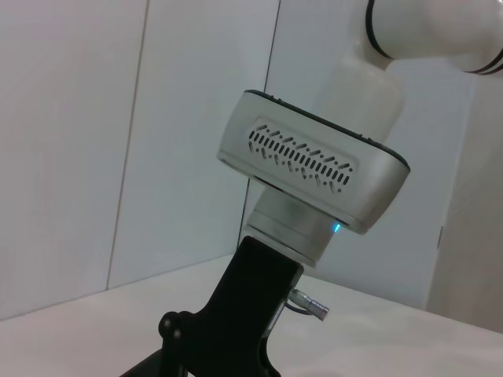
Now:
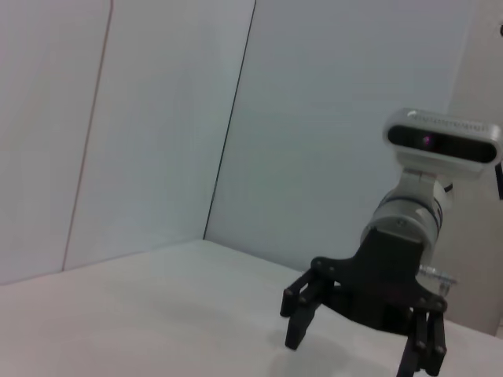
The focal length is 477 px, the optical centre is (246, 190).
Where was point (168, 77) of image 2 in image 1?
[196, 103]
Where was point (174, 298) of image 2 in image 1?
hidden
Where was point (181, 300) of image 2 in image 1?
hidden
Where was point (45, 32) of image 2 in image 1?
[85, 74]
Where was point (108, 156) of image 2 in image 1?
[144, 181]
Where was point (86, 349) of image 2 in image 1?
[132, 361]
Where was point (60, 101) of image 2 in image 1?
[100, 135]
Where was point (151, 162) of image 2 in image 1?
[183, 184]
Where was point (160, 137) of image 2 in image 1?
[191, 159]
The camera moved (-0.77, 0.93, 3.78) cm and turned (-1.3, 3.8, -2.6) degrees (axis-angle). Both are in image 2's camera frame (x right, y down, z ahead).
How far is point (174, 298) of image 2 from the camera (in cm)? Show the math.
Same point in image 1: hidden, so can't triangulate
Depth ~ 64.1 cm
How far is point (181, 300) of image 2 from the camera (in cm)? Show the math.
Same point in image 1: hidden, so can't triangulate
Depth ~ 63.6 cm
